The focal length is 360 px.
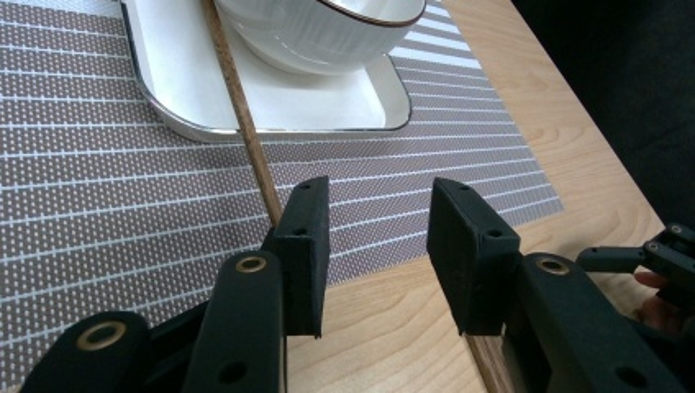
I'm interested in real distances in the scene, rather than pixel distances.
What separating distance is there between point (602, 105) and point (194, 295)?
1.249 m

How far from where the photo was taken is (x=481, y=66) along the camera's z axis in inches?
13.39

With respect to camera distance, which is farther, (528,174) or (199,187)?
(528,174)

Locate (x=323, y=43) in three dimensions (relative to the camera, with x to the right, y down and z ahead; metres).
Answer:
(-0.011, -0.068, 0.157)

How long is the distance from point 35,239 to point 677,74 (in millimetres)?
1267

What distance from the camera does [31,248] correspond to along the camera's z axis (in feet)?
0.378

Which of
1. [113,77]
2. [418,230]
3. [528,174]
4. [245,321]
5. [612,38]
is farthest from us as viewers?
[612,38]

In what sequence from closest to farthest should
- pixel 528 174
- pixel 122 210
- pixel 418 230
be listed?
pixel 122 210, pixel 418 230, pixel 528 174

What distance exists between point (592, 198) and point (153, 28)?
36.8 cm

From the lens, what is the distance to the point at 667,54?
910mm

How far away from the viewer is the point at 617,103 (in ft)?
3.302

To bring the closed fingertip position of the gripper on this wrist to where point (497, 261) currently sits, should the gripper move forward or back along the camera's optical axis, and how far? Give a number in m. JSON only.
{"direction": "back", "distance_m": 0.040}

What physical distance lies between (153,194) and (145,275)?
3.3cm

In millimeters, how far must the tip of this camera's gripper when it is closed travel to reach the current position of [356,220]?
70

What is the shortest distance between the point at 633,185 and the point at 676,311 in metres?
0.189

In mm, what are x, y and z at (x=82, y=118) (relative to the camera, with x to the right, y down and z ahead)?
(-106, -31, 141)

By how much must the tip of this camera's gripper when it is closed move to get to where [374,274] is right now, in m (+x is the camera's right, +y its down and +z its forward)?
(0.004, 0.031, 0.062)

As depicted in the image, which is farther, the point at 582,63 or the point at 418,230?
the point at 582,63

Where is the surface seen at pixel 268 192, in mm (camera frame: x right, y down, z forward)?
(-29, -2, 129)

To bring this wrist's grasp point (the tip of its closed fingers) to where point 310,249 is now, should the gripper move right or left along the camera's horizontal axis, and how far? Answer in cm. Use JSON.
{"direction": "left", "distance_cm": 1.7}

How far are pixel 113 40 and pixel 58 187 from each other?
0.079 meters

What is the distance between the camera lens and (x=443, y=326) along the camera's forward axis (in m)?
0.181

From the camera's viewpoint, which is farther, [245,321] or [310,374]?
[310,374]

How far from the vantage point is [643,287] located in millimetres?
299

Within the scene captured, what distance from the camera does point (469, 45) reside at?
1.145 feet

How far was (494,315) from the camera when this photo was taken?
3.05 inches

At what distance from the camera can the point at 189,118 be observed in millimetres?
162
